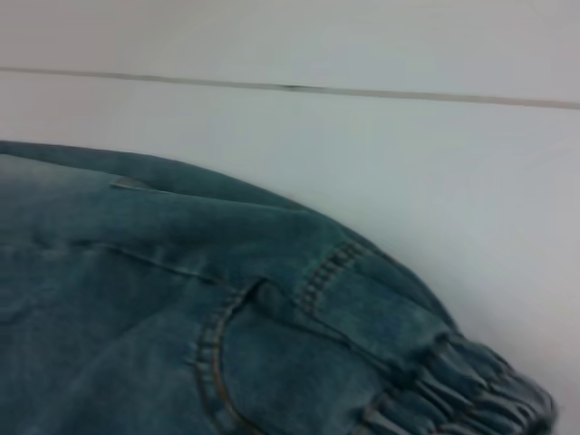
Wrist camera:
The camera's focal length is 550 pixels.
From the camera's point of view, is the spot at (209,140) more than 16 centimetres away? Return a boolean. True
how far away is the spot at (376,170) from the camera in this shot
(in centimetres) The depth is 29.4 centimetres.
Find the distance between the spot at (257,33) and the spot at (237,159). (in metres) I'd say 0.101 metres.
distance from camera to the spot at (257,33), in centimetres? Approximately 36.8 centimetres.
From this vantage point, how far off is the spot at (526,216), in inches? Its depth is about 10.3 inches.
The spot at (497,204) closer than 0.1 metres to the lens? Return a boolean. False
